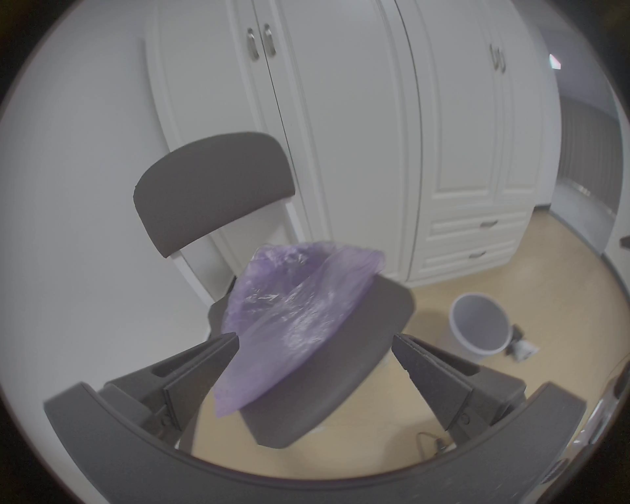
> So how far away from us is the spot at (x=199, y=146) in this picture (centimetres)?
Approx. 28.0 centimetres
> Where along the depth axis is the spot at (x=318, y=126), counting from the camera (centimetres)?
Approx. 40.4 centimetres
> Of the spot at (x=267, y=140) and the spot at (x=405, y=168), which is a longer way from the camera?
The spot at (x=405, y=168)
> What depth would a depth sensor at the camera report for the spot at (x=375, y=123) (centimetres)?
Approx. 39.1 centimetres
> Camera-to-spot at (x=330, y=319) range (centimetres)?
Approx. 25.5 centimetres
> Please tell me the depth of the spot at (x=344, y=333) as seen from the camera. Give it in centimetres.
Approx. 27.2 centimetres
